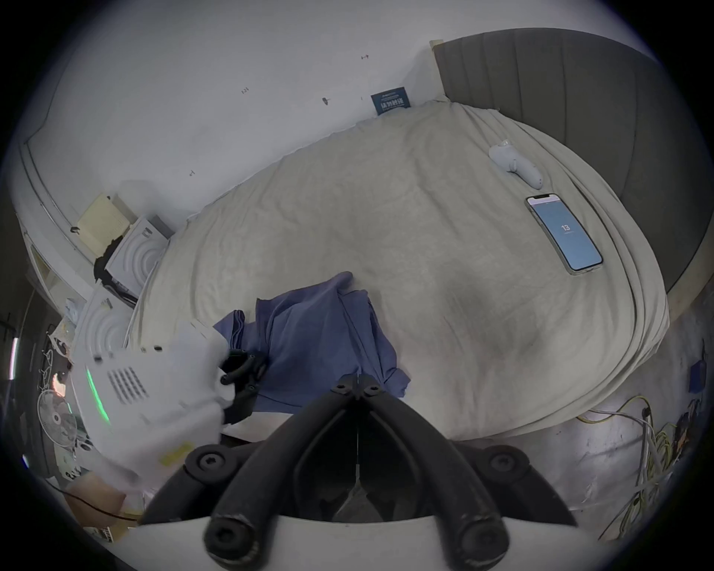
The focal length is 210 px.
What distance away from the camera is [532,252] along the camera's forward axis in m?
0.206

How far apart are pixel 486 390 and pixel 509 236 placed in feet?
0.646

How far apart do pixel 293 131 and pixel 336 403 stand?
1268 millimetres

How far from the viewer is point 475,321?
20.1 centimetres

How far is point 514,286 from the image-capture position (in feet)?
0.650

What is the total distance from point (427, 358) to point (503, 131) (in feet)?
1.743

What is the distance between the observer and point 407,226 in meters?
0.309

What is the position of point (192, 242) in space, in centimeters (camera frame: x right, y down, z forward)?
(-73.9, -19.5, 75.0)

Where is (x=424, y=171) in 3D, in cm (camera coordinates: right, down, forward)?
(13.3, -22.6, 36.6)

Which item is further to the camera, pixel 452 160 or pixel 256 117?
pixel 256 117

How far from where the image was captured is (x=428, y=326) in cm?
22.2

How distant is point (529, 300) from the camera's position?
0.183 m

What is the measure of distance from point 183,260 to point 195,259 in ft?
0.539

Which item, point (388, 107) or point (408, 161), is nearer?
point (408, 161)

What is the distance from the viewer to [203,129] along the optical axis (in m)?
0.787

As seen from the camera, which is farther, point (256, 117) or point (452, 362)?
point (256, 117)

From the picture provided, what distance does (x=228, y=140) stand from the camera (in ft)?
2.915

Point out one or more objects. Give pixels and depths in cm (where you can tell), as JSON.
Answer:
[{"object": "phone", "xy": [564, 235]}, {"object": "white controller", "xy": [516, 164], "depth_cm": 26.5}]
